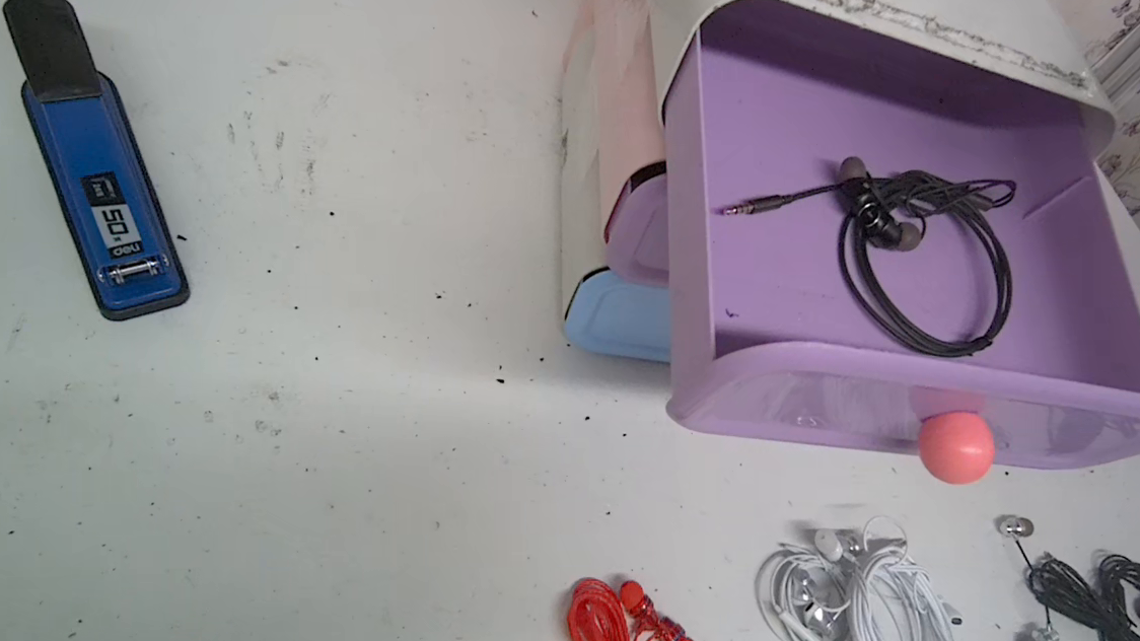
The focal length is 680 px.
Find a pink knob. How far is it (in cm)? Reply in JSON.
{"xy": [956, 439], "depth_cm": 22.4}
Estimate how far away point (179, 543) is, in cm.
28.5
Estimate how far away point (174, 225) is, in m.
0.356
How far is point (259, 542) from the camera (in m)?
0.295
